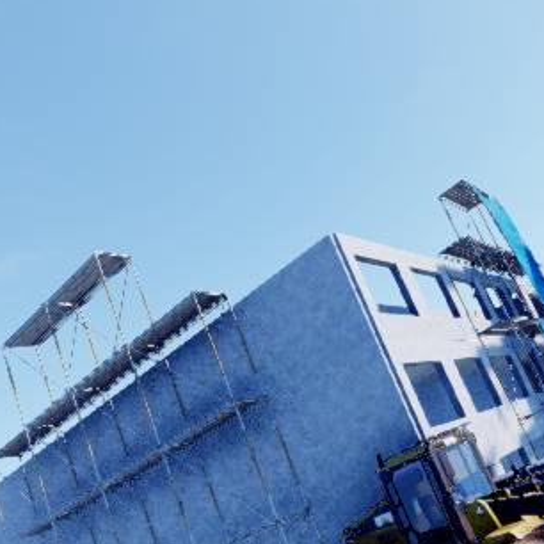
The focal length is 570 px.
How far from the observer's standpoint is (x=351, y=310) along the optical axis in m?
17.9

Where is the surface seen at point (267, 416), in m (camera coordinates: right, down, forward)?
(-0.12, 5.20, 19.79)

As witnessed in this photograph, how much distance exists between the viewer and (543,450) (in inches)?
1309

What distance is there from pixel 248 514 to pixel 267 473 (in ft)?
6.21

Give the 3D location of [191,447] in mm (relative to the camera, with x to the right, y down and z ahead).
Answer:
(-2977, 6679, 21314)

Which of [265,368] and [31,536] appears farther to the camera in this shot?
[31,536]

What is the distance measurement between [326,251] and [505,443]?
392 inches

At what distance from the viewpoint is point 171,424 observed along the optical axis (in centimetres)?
2305

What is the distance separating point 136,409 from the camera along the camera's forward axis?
2458cm

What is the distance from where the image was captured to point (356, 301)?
17.8m

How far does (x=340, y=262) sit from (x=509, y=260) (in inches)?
512

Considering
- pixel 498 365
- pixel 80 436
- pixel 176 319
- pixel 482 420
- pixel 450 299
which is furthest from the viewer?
pixel 498 365

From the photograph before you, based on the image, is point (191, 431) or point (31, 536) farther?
point (31, 536)

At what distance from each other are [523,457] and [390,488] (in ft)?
36.2

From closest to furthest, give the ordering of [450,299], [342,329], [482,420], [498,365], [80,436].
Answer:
[342,329]
[482,420]
[450,299]
[80,436]
[498,365]

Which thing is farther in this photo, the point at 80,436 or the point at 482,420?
the point at 80,436

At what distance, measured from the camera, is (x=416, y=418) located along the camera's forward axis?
16154 millimetres

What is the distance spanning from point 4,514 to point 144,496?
11977 mm

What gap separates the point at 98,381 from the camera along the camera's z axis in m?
24.1

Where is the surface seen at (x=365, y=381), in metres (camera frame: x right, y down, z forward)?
(2.94, 3.48, 17.30)

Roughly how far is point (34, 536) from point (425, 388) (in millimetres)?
21008

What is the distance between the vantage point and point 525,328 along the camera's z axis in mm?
26373

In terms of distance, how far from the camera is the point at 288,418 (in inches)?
754
